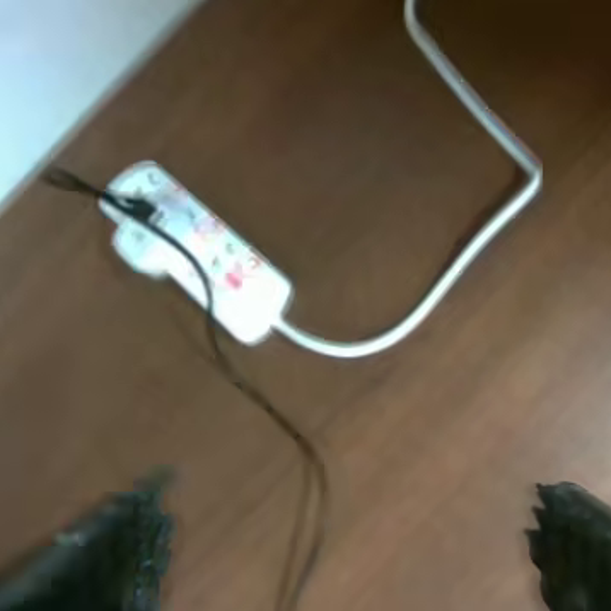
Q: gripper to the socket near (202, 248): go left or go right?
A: left
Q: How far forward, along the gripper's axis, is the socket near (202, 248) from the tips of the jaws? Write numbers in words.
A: forty centimetres
